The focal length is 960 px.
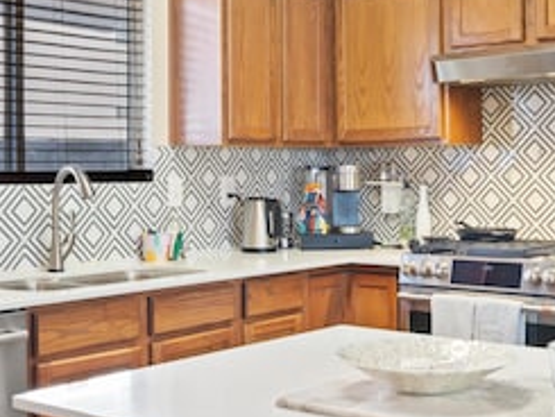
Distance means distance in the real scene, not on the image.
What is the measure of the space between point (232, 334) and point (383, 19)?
5.71 ft

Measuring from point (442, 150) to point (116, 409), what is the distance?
3.32 meters

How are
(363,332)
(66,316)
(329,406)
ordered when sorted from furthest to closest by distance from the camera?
(66,316), (363,332), (329,406)

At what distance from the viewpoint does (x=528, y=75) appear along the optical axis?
3972 millimetres

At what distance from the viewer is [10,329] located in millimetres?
2970

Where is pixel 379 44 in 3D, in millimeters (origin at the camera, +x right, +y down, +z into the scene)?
(493, -794, 4580)

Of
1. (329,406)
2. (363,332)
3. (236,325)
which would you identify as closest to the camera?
(329,406)

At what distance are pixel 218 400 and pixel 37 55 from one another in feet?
8.22

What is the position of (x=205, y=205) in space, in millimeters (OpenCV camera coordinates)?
(-341, -18, 4536)

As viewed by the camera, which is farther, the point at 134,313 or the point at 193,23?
the point at 193,23

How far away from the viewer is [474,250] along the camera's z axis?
12.9ft

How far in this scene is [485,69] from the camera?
4.10m

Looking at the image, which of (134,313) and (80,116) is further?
(80,116)

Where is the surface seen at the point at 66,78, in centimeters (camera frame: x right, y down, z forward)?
(-88, -55, 402)

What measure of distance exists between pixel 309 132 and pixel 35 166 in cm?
137

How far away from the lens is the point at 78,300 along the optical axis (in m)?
3.16

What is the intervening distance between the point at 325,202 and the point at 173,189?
947mm

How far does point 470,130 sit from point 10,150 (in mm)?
2112

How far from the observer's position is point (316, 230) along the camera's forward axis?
4776 millimetres

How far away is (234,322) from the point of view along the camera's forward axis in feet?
12.5

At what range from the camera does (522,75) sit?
400 cm

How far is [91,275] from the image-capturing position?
376cm
